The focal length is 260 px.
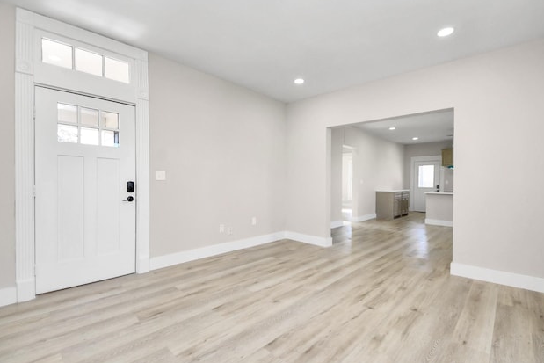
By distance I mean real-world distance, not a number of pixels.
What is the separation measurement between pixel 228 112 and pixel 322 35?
200 cm

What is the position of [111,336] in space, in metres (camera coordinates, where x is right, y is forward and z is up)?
(-1.22, 1.97, -1.17)

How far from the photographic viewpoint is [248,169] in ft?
15.4

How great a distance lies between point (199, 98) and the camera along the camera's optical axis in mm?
3935

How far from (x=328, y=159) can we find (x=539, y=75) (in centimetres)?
286

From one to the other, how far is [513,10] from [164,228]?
14.7 ft

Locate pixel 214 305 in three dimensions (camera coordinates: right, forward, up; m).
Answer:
(-0.54, 2.46, -1.18)

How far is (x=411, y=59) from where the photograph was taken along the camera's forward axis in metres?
3.38

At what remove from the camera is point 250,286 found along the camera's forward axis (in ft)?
9.54

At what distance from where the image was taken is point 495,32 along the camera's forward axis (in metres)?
2.75

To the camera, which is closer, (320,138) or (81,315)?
(81,315)

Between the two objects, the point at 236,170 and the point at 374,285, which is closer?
the point at 374,285

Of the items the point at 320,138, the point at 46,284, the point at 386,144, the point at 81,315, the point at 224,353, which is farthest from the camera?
the point at 386,144

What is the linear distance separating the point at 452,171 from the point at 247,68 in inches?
349

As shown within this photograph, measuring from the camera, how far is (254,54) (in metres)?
3.40

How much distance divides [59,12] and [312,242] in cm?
465

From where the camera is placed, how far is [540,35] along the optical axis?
2.81 metres

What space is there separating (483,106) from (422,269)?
7.30ft

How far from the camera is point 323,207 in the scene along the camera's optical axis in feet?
15.7

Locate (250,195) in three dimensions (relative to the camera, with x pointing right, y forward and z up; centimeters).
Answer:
(-38, 473, -26)

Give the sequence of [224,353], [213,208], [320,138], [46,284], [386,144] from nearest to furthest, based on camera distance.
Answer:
1. [224,353]
2. [46,284]
3. [213,208]
4. [320,138]
5. [386,144]

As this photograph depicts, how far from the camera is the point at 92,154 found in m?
2.98

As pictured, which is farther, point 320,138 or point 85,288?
point 320,138
